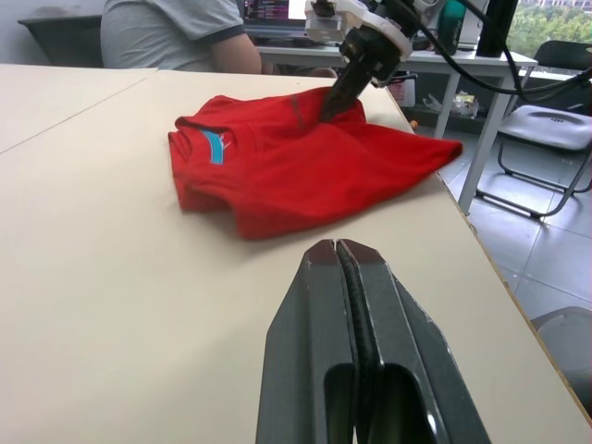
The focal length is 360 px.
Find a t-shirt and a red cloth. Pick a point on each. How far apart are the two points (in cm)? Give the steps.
T-shirt: pixel (165, 34), depth ≈ 87.5 cm
Red cloth: pixel (292, 173), depth ≈ 27.6 cm
Gap across the image ≈ 52.0 cm
Depth gap = 87.5 - 27.6 = 59.9 cm
Distance = √(gap across the image² + depth gap²) = √(52.0² + 59.9²) = 79.3 cm
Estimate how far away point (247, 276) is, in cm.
19.3
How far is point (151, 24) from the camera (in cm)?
87.2
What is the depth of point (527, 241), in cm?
137.0
